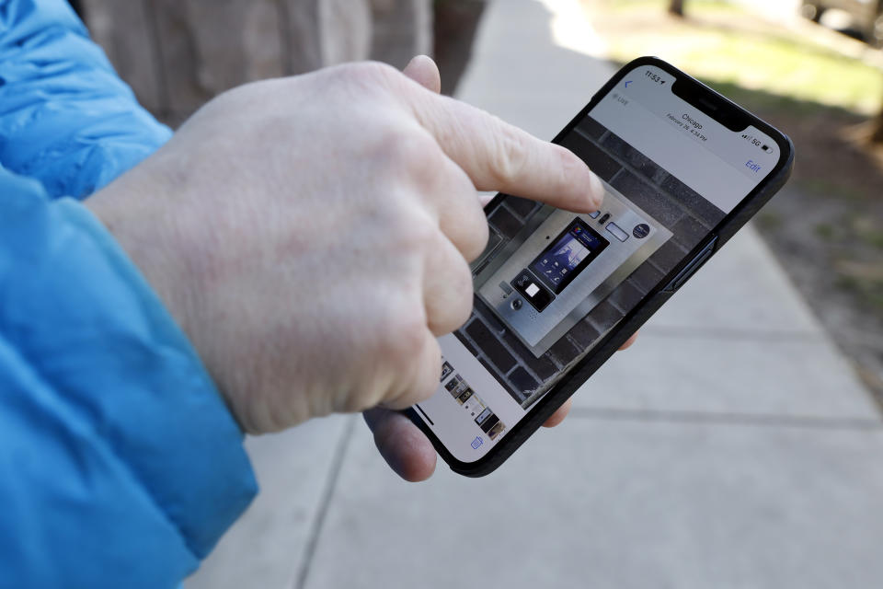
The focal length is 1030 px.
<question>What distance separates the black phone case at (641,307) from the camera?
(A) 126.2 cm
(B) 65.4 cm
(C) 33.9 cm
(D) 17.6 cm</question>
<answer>C</answer>
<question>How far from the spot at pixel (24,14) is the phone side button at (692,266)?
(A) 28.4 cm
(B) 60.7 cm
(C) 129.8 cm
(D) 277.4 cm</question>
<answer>A</answer>
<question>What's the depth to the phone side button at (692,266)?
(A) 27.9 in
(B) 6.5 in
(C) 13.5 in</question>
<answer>C</answer>
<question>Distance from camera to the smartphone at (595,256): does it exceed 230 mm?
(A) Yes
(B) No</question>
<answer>A</answer>
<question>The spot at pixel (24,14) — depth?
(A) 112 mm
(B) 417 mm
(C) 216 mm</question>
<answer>B</answer>
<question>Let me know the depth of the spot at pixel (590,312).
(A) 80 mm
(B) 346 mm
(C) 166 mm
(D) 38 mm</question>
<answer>B</answer>
